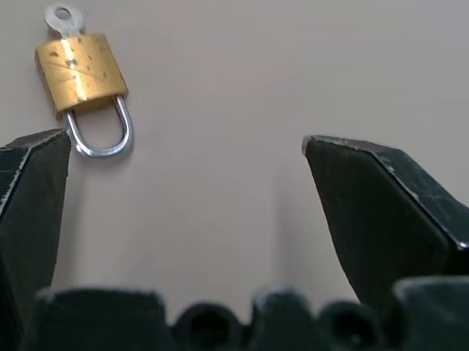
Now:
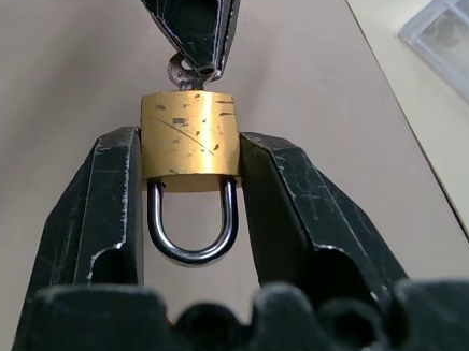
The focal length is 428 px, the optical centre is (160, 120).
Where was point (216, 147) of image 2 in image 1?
moved
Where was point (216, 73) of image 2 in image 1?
moved
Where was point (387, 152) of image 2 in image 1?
out of view
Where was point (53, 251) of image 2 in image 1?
on the gripper
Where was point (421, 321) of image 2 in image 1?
on the gripper
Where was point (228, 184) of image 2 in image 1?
on the gripper
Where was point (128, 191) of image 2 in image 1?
on the gripper
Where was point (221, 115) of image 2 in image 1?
moved
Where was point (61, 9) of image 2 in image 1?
out of view
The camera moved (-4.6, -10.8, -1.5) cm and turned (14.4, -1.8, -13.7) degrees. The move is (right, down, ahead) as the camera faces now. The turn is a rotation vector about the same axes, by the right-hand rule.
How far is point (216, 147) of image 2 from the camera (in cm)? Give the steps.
In image 1: it moved, so can't triangulate
Depth by eye ≈ 9.6 cm
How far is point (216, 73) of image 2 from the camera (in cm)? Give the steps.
In image 1: it moved, so can't triangulate
Depth by eye ≈ 11.5 cm
